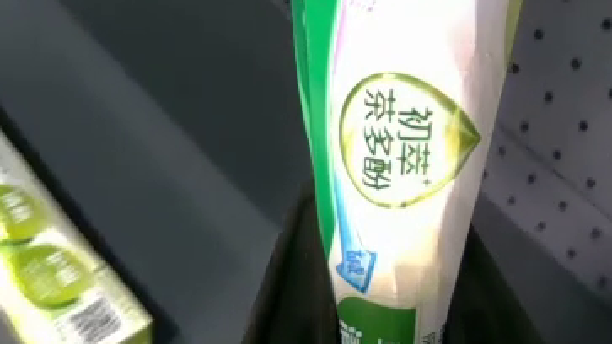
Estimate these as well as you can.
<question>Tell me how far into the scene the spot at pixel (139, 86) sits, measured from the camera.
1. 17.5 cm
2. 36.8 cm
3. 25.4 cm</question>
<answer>2</answer>
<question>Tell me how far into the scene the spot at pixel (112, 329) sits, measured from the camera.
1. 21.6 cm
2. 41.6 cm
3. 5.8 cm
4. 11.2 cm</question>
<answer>1</answer>
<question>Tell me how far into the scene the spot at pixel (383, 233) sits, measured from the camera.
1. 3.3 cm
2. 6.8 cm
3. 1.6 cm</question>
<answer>2</answer>
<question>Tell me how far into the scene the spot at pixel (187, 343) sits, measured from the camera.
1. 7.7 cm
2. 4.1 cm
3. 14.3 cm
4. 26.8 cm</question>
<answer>4</answer>
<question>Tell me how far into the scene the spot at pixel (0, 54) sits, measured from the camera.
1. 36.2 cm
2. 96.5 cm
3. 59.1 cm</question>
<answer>1</answer>
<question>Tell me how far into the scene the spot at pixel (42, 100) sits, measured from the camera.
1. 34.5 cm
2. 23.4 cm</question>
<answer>1</answer>
